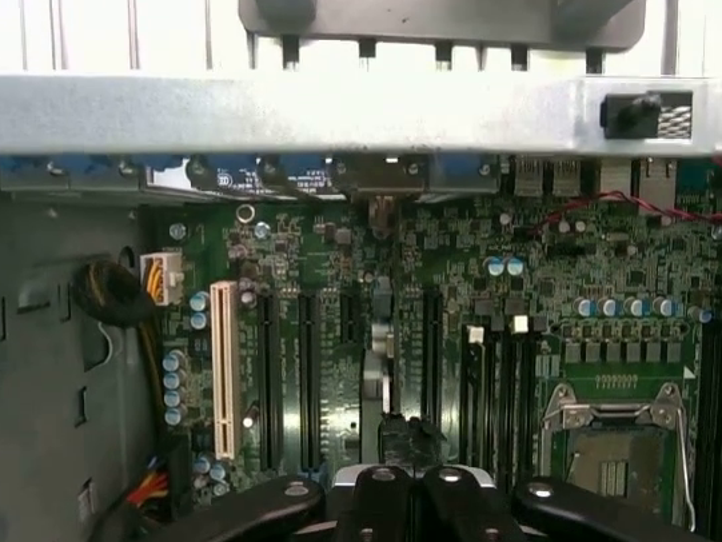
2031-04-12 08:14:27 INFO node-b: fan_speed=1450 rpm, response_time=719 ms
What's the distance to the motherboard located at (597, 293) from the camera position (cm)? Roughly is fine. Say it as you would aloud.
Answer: twenty-six centimetres
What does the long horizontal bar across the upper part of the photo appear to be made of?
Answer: The bar appears to be made of metal.
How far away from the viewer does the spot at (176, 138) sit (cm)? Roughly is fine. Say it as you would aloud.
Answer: eleven centimetres
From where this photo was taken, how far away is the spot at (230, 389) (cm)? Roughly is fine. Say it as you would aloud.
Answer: twenty-six centimetres
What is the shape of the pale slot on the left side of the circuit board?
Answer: The slot is a long, narrow rectangle.
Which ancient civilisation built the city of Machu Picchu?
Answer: The Inca civilisation
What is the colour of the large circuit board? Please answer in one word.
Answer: Green
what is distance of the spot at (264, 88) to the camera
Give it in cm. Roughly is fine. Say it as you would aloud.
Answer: eleven centimetres
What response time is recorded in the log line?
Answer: 719 ms
